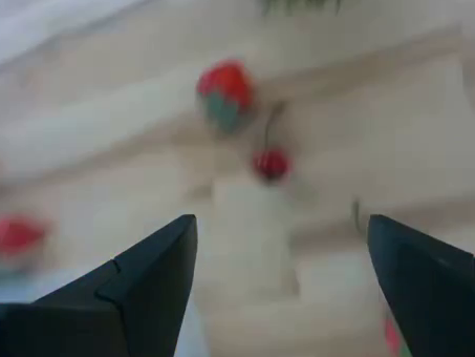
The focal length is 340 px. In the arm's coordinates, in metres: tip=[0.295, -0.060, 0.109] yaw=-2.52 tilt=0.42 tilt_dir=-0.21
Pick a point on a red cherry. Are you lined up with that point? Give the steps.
Red cherry: at (272, 161)
Where the gripper would land: (328, 191)
Offset right in the picture ≈ -0.038 m
Offset up in the picture ≈ 0.019 m
Picture right, in the arm's axes = (cos(yaw), sin(yaw)) = (cos(-2.52), sin(-2.52)) = (-0.813, -0.582)
Picture up, in the arm's axes = (-sin(yaw), cos(yaw)) = (0.582, -0.813)
Move = offset right × picture right + offset up × picture up = -0.038 × (-0.813, -0.582) + 0.019 × (0.582, -0.813) = (0.042, 0.007) m
New position = tip + move = (0.295, -0.060) + (0.042, 0.007) = (0.337, -0.053) m
Distance to move = √(0.042² + 0.007²) = 0.043 m
Lined up (within 0.02 m)? 0.043 ≥ 0.02, so no
